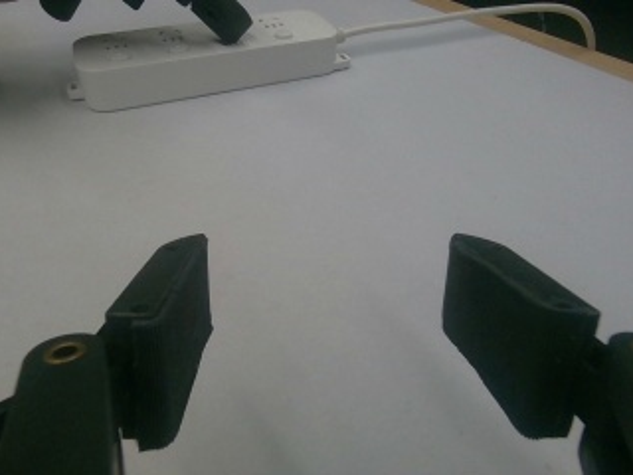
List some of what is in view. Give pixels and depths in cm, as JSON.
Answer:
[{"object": "strip", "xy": [198, 60], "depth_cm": 30.4}]

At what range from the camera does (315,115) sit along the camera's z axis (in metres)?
0.312

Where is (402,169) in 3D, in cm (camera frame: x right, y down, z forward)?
(5.3, -4.3, 27.4)

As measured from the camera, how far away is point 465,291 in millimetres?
100

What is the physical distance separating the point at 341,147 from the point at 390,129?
0.043m

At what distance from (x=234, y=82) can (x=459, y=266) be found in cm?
27.4

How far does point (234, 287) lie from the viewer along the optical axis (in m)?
0.199

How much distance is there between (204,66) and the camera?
308mm

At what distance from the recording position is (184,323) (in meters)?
0.079

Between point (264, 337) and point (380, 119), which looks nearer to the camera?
point (264, 337)

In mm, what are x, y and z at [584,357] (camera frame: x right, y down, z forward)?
(46, 21, 78)

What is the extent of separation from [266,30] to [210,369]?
0.912 feet

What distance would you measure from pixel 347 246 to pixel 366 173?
65mm

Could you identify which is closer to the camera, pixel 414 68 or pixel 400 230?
pixel 400 230

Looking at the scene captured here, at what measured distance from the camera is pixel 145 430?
0.070 m

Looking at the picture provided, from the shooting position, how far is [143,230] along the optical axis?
0.721 ft

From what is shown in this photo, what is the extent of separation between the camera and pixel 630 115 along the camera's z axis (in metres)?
0.340

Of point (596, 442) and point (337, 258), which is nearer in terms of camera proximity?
point (596, 442)
